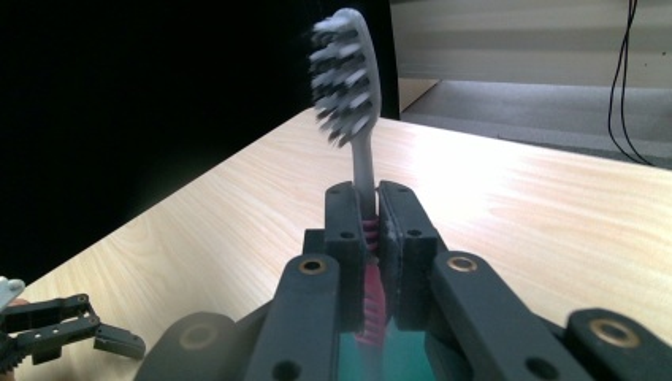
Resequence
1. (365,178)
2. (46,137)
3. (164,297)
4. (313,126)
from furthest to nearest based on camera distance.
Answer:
1. (46,137)
2. (313,126)
3. (164,297)
4. (365,178)

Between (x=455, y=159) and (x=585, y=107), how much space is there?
1.430m

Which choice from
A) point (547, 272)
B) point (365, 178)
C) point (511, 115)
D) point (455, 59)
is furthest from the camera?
point (511, 115)

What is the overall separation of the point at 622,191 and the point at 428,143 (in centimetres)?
19.7

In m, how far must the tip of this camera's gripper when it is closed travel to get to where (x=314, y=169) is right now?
0.347

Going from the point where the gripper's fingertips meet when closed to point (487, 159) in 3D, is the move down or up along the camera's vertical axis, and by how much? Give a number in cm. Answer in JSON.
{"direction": "up", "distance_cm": 4.0}

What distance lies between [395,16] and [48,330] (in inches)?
62.05

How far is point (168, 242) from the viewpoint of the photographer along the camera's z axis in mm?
416

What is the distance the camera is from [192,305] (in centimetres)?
32.2

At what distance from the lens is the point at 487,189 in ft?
1.102

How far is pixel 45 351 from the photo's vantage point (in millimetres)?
254

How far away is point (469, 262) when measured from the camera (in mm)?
71

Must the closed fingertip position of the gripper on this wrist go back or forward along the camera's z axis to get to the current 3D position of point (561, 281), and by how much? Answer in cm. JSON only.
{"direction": "forward", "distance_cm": 12.9}

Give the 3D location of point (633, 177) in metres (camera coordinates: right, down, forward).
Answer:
(0.259, -0.011, 0.297)

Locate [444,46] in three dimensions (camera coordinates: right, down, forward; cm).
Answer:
(45.2, -59.2, 142.0)

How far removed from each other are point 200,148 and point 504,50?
113.1cm

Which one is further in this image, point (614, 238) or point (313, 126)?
point (313, 126)

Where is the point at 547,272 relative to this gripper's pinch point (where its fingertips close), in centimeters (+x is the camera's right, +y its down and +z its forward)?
(14.6, 5.4, 13.8)

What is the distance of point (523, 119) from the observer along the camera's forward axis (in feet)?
4.916

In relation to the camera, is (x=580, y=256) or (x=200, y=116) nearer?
(x=580, y=256)

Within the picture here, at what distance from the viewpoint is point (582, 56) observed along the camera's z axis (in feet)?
3.679

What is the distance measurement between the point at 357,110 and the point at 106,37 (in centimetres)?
98.1

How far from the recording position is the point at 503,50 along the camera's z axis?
1.273 m

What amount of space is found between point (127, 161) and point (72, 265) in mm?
573

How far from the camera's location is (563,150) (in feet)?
4.177

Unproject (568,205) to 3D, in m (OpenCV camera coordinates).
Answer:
(0.199, 0.013, 0.293)

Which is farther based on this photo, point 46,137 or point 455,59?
point 455,59
